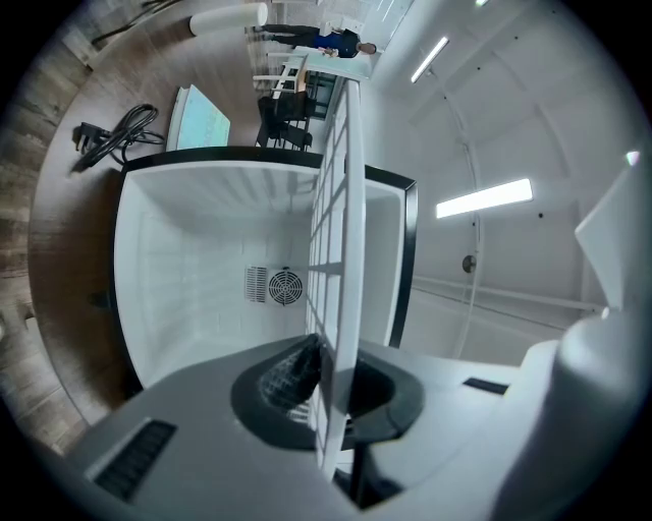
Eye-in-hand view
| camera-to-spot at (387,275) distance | 202 millimetres |
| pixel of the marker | marker not visible |
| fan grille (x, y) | (273,286) |
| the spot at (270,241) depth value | 349 millimetres |
